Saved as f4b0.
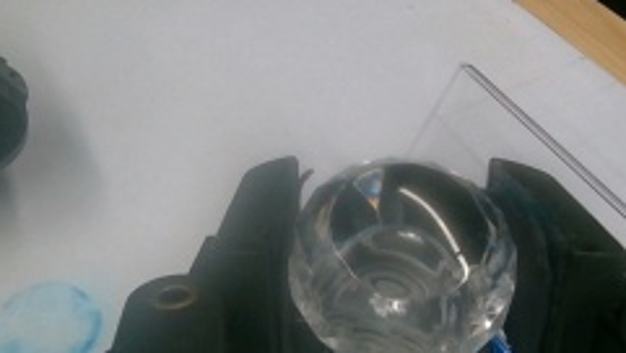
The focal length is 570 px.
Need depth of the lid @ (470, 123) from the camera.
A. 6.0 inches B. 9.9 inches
B. 9.9 inches
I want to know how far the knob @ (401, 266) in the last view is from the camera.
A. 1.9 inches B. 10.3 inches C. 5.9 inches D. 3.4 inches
D. 3.4 inches
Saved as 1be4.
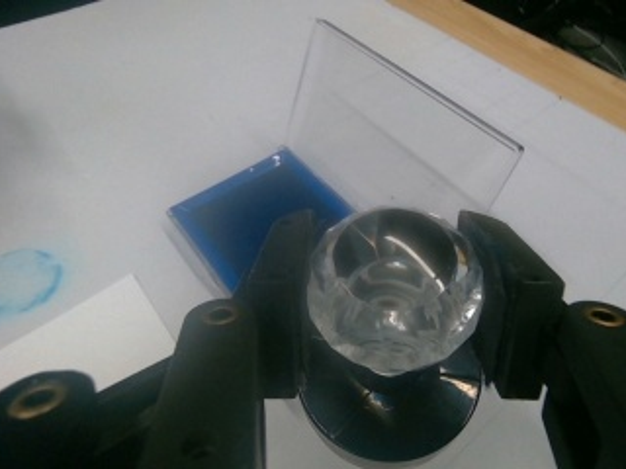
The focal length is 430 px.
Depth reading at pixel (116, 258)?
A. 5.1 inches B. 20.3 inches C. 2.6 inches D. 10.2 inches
D. 10.2 inches
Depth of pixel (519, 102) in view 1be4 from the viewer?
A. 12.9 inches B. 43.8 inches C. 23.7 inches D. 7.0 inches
A. 12.9 inches
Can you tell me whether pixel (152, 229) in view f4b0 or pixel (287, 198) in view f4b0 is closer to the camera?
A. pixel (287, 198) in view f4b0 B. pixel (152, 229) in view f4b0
A. pixel (287, 198) in view f4b0
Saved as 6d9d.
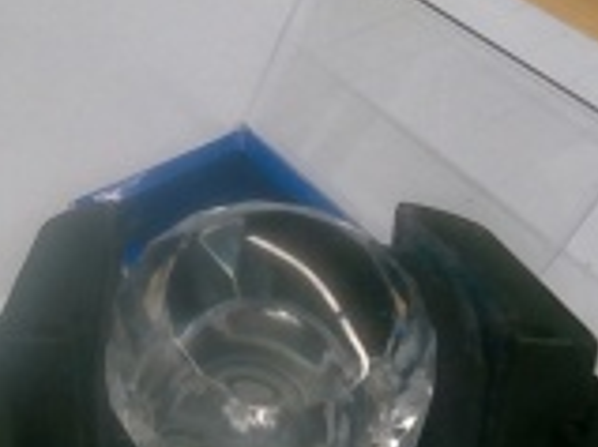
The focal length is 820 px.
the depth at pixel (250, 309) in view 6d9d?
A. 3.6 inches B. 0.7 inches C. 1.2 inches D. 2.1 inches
A. 3.6 inches
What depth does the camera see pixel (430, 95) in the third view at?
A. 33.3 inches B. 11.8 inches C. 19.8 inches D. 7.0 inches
B. 11.8 inches
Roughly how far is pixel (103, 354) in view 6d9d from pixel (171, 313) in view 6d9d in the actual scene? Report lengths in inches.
0.4 inches
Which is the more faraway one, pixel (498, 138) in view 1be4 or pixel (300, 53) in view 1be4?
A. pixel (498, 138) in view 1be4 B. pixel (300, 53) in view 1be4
B. pixel (300, 53) in view 1be4
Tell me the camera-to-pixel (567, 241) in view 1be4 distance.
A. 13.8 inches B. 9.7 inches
B. 9.7 inches
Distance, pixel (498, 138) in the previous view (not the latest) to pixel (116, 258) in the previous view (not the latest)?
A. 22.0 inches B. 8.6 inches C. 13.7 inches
B. 8.6 inches
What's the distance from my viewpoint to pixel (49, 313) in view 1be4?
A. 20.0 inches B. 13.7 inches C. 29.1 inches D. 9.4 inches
D. 9.4 inches
